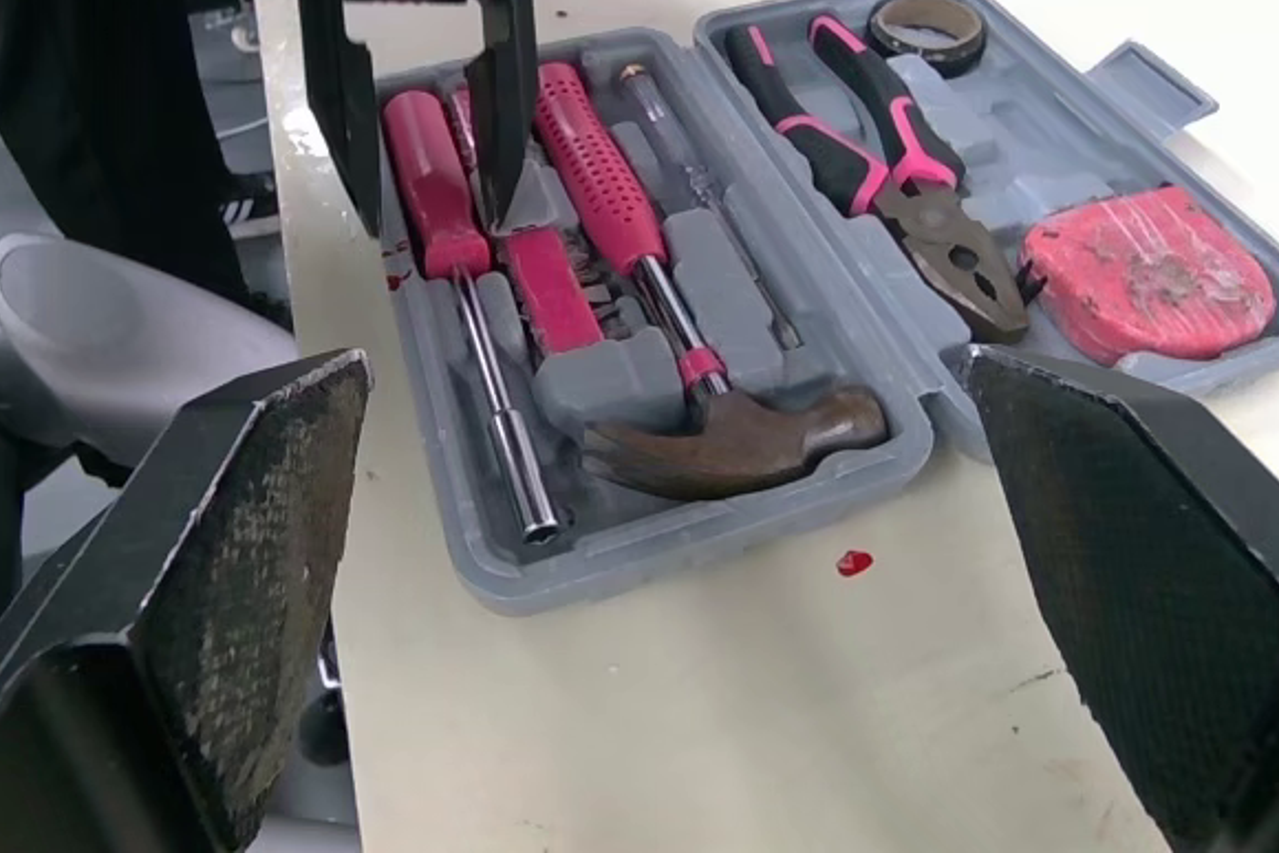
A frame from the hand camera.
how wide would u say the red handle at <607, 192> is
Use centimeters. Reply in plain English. To grasp the red handle at <607, 192>, the gripper must open about 2.0 cm.
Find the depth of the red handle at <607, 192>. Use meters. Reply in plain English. The red handle at <607, 192> lies at roughly 0.261 m from the camera.
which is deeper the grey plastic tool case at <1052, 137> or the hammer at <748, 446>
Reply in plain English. Ranking the grey plastic tool case at <1052, 137> and the hammer at <748, 446> by depth, the farther comes out as the grey plastic tool case.
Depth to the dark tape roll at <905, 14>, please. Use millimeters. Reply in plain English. The camera is separated from the dark tape roll at <905, 14> by 328 mm.
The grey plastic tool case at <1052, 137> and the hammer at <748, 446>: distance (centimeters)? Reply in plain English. The distance of the grey plastic tool case at <1052, 137> from the hammer at <748, 446> is about 18.0 cm.
